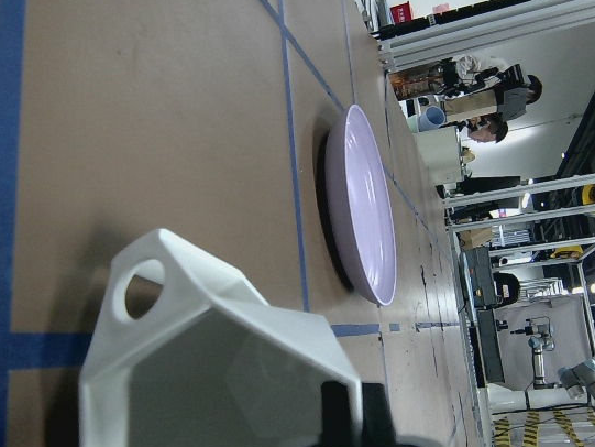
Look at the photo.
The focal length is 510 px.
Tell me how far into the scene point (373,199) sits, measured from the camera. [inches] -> 23.1 inches.
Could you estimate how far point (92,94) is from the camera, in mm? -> 185 millimetres.
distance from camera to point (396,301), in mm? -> 699 millimetres.
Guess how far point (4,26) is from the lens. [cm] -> 15.3 centimetres.
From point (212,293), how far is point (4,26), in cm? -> 9.9 centimetres.
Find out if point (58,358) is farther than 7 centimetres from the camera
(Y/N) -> Y.
